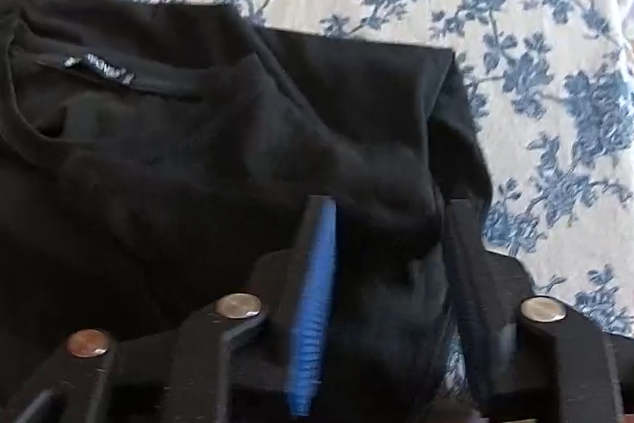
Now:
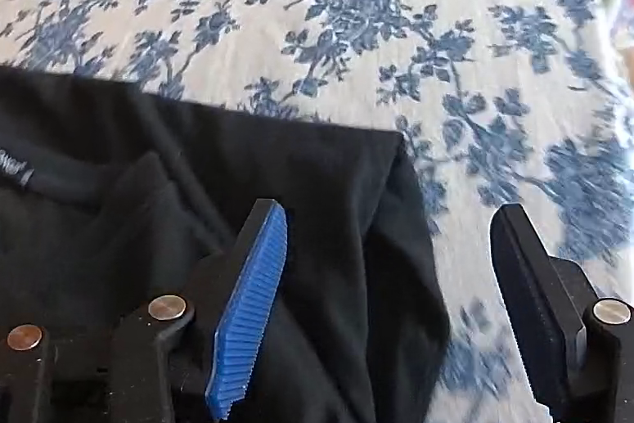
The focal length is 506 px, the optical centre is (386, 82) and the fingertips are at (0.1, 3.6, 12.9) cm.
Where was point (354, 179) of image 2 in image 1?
[420, 79]
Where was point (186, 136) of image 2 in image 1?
[275, 50]
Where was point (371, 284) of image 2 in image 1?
[431, 156]
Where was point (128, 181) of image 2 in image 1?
[227, 79]
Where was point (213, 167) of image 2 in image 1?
[301, 73]
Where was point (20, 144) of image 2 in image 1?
[117, 56]
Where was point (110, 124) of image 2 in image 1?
[209, 38]
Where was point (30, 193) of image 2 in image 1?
[131, 91]
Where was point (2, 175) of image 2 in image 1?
[102, 78]
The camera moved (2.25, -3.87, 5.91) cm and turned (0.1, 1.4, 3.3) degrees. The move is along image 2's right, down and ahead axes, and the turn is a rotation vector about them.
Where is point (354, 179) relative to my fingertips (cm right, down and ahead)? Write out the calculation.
Match in image 1: (420, 79)
Lens distortion: small
Without the rotation = (420, 79) rotated by (-0.1, -1.4, -3.3) degrees = (407, 78)
Parallax in y = 78 - 179 = -101 px
Pixels from centre = 78 - 82 = -4 px
Depth = (focal length · move down - pixels from centre · move ahead) / parallax = (506 · (-3.87) - (-4) · 5.91) / (-101) = (-1958.22 - (-23.64)) / (-101) = -1934.58 / (-101) = 19.2 cm
Right of the camera = (x - centre x) · depth / focal length = (354 - 386) · 19.2 / 506 = -1.2 cm
Down from the camera = (y - centre y) · depth / focal length = (179 - 82) · 19.2 / 506 = 3.7 cm
From the fingertips = (right, down, depth) - fingertips = (-1.2, 3.7, 19.2) - (0.1, 3.6, 12.9) = (-1.3, 0.1, 6.3) cm
Would closing now pinch that exact spot? no
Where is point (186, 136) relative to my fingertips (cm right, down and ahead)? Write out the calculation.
Match in image 1: (275, 50)
Lens distortion: small
Without the rotation = (275, 50) rotated by (-0.1, -1.4, -3.3) degrees = (260, 58)
Parallax in y = 58 - 136 = -78 px
Pixels from centre = 58 - 82 = -24 px
Depth = (focal length · move down - pixels from centre · move ahead) / parallax = (506 · (-3.87) - (-24) · 5.91) / (-78) = (-1958.22 - (-141.84)) / (-78) = -1816.38 / (-78) = 23.3 cm
Right of the camera ≈ -9.8 cm
Down from the camera ≈ 2.6 cm
From the fingertips = (right, down, depth) - fingertips = (-9.8, 2.6, 23.3) - (0.1, 3.6, 12.9) = (-9.9, -1.0, 10.4) cm
Would closing now pinch that exact spot? no
